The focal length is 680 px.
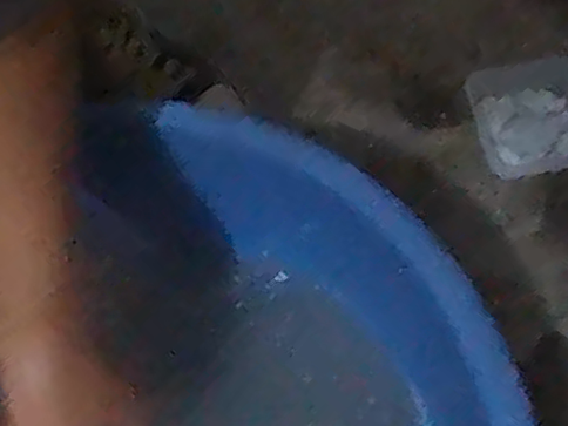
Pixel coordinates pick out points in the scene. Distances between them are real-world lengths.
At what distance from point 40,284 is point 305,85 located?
29.4 cm

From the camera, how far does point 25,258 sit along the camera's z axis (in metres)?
0.298

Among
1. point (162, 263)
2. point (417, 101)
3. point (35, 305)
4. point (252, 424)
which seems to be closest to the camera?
point (35, 305)

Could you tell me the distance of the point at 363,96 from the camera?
524mm

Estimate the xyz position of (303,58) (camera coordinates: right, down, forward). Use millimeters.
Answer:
(15, -122, 535)

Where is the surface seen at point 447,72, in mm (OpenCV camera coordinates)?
(125, -108, 514)

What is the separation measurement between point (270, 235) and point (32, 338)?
130 millimetres

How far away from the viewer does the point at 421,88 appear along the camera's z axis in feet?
1.684

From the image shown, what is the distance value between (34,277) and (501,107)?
1.119 ft

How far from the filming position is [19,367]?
11.76 inches

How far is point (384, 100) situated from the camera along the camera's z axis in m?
0.518

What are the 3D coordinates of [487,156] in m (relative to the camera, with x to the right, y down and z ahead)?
(0.146, -0.040, 0.481)

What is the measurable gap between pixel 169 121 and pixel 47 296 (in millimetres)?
110

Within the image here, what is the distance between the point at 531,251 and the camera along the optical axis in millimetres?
453

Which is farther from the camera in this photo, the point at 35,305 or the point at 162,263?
the point at 162,263

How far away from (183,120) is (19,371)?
0.459 ft

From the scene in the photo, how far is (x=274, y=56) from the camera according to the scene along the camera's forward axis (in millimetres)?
535

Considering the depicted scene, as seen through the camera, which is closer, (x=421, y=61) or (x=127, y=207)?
(x=127, y=207)

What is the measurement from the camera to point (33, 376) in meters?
0.298

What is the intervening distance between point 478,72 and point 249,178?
0.236 meters

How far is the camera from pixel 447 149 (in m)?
0.493

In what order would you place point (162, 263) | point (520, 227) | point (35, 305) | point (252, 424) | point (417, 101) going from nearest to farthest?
point (35, 305) < point (252, 424) < point (162, 263) < point (520, 227) < point (417, 101)

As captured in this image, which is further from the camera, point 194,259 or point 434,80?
point 434,80
